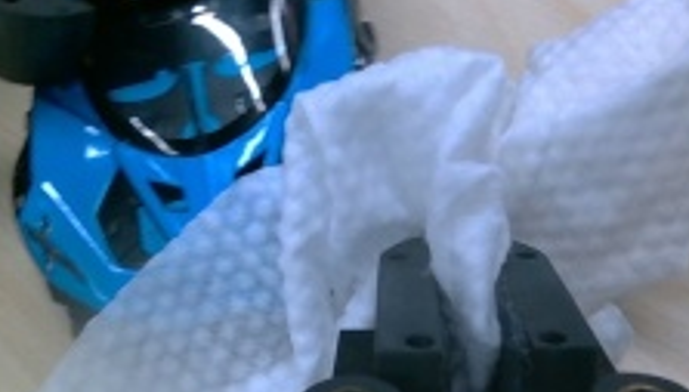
Q1. From the blue-and-black toy car @ (177, 57), how far is the bunched white wipe @ (610, 134)?
A1. About 3.0 in

Q2. Estimate depth: the blue-and-black toy car @ (177, 57).
A2. About 4.9 in

Q3. ok so the bunched white wipe @ (610, 134) and pixel (242, 152), which one is further away from the camera in this shot
A3. Pixel (242, 152)

Q4. At what distance from the camera does pixel (106, 171) appear?
A4. About 4.7 in

Q5. I'd like to know which is nearer the camera: pixel (307, 38) or pixel (523, 375).
A5. Pixel (523, 375)

